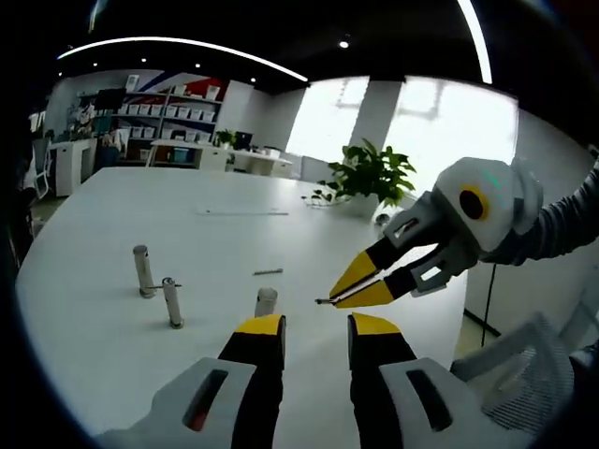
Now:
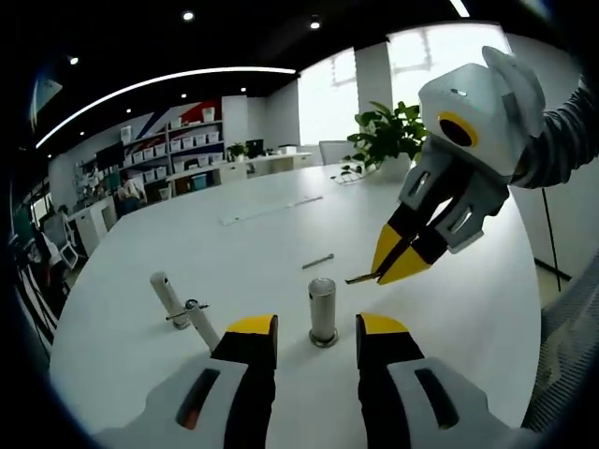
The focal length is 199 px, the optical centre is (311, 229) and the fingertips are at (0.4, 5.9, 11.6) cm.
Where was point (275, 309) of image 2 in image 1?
[226, 301]
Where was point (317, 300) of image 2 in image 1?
[263, 303]
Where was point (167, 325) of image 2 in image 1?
[133, 291]
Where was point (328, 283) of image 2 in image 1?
[272, 292]
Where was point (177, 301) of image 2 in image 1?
[149, 273]
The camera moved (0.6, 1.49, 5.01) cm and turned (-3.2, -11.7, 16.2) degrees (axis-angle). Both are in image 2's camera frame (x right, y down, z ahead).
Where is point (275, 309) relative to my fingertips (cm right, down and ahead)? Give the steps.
In image 1: (226, 301)
Lens distortion: too large to triangulate
Depth ~ 19.7 cm
Right of the camera ~ -3.9 cm
Down from the camera ~ 8.5 cm
From the fingertips = (right, down, depth) - fingertips = (-3.9, 8.5, 19.7) - (0.4, 5.9, 11.6) = (-4.3, 2.6, 8.1) cm
Would closing now pinch that exact spot? no
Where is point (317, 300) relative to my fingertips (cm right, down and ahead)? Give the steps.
In image 1: (263, 303)
Lens distortion: small
Corrected for the turn = (263, 303) rotated by (3.2, 11.7, -16.2) degrees = (325, 294)
Parallax in x = 325 - 317 = 8 px, too small to triangulate
Depth ~ 13.1 cm
Right of the camera ~ 0.4 cm
Down from the camera ~ 4.9 cm
From the fingertips = (right, down, depth) - fingertips = (0.4, 4.9, 13.1) - (0.4, 5.9, 11.6) = (0.0, -1.0, 1.5) cm
Would closing now pinch that exact spot? no
